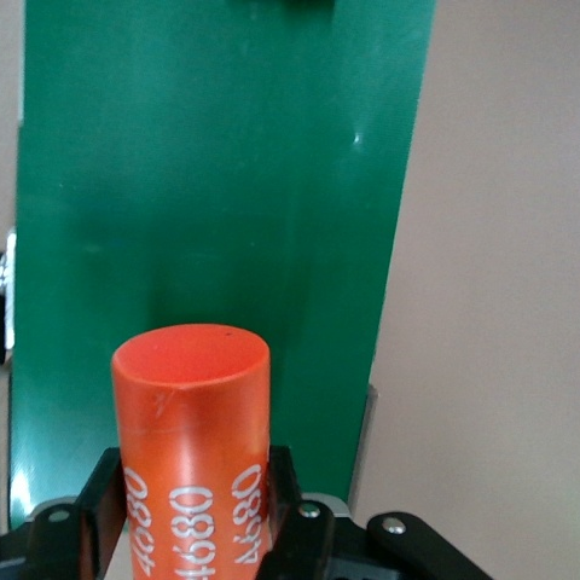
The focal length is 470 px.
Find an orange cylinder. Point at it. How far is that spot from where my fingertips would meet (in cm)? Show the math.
Where the fingertips would meet: at (197, 472), depth ~ 16.4 cm
Orange cylinder: at (190, 381), depth ~ 11.8 cm
Forward = object depth - fingertip depth = 11.8 - 16.4 = -4.6 cm
Right of the fingertips ~ 0.1 cm
Down from the fingertips ~ -4.1 cm
Total distance = sqrt(forward**2 + right**2 + down**2) = sqrt((-4.6)**2 + 0.1**2 + (-4.1)**2) = 6.2 cm
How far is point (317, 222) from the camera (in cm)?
18.5
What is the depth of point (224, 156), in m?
0.176
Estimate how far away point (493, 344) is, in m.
0.291
